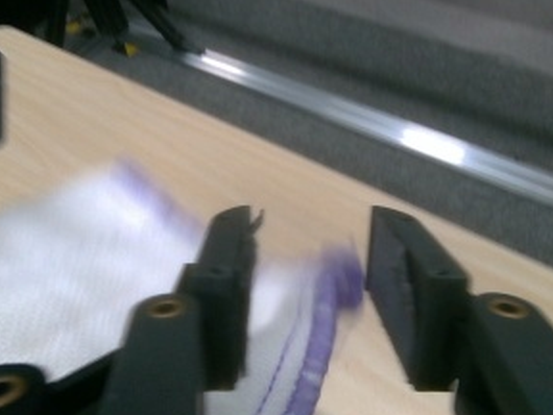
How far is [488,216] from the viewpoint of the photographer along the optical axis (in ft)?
3.37

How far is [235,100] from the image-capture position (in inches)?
50.18

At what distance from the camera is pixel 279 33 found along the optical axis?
1.43m

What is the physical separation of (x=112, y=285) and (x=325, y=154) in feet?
2.99

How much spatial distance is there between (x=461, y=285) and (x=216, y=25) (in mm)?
1569

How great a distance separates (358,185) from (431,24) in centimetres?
132.0

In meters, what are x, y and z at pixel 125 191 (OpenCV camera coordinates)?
(-0.122, -0.013, 0.336)

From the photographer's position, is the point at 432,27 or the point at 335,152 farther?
the point at 432,27

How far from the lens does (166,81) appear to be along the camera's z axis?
1343 millimetres

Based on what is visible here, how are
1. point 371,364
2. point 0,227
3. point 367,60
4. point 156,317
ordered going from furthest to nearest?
point 367,60
point 0,227
point 371,364
point 156,317

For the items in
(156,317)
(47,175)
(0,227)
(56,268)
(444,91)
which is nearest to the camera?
(156,317)

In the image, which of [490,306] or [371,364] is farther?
[371,364]

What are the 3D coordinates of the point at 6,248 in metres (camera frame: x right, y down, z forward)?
(-0.207, 0.032, 0.316)

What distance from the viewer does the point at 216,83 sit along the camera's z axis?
1.32 m

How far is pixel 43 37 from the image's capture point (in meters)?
1.26

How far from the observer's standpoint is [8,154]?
0.36m

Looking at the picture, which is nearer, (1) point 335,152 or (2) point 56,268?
(2) point 56,268

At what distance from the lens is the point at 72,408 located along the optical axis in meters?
0.06

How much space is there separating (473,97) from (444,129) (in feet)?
0.53

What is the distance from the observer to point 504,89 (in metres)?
1.23

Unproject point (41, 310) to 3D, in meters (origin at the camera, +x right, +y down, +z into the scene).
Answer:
(-0.164, 0.072, 0.287)

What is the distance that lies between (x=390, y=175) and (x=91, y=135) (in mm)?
867

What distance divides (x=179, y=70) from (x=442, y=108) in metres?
0.83
